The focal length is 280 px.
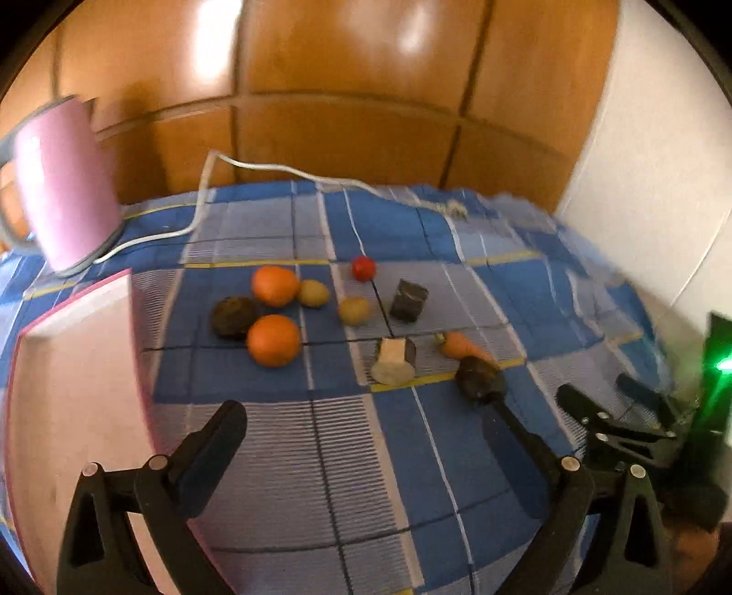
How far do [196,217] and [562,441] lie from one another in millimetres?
457

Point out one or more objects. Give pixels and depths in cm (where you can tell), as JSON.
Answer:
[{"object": "checked bedsheet", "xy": [330, 458], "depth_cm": 16.6}, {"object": "pink tray", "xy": [78, 366]}, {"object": "small red ball", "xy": [364, 268], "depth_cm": 27.8}]

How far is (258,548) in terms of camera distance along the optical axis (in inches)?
4.54

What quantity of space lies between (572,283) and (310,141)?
0.46 meters

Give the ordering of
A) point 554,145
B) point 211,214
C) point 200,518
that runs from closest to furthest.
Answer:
point 200,518
point 211,214
point 554,145

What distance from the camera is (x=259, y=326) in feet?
0.62

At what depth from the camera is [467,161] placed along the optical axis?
1.528 feet

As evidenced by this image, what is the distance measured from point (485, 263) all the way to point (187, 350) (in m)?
0.36

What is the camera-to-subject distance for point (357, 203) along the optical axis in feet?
1.22

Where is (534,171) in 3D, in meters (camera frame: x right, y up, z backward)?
(0.395, 0.341, -0.498)

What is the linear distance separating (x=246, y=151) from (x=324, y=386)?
39.9 cm

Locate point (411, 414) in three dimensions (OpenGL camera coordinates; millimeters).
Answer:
(35, -71, -197)

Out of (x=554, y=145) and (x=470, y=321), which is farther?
(x=554, y=145)

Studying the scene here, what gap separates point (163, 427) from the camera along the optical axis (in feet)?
0.49

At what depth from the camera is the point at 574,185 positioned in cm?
51.7

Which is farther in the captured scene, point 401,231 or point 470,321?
point 401,231

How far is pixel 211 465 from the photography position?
0.07 metres

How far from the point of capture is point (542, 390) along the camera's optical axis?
22.6cm
